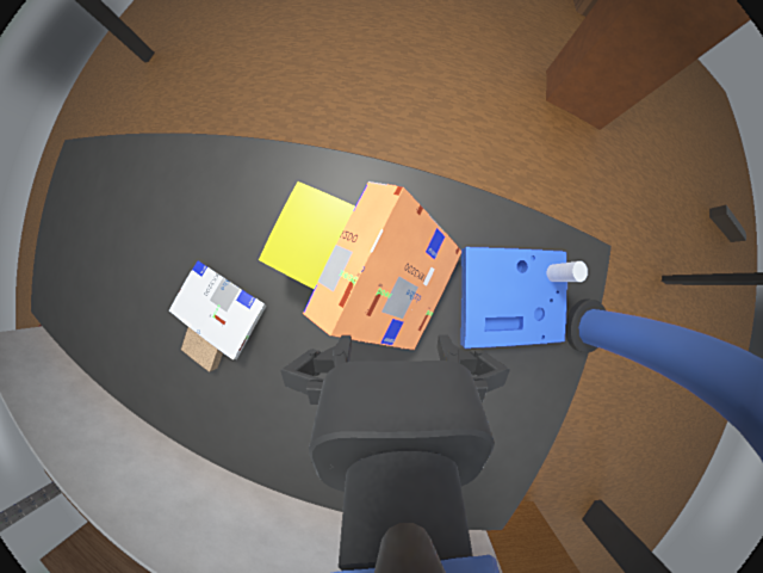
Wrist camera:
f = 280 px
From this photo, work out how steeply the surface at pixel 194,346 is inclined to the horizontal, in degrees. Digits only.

0

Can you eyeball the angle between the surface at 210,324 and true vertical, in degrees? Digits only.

73

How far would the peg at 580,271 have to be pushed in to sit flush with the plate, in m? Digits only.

0.067

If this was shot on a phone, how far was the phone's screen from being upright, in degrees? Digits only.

89

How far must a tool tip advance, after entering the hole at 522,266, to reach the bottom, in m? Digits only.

0.020

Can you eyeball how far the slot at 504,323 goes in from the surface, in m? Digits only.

0.014

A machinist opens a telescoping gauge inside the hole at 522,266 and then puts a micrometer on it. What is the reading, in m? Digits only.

0.019

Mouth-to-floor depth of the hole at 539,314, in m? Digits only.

0.008

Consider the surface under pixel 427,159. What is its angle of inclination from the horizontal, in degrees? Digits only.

0

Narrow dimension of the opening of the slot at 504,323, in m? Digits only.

0.020

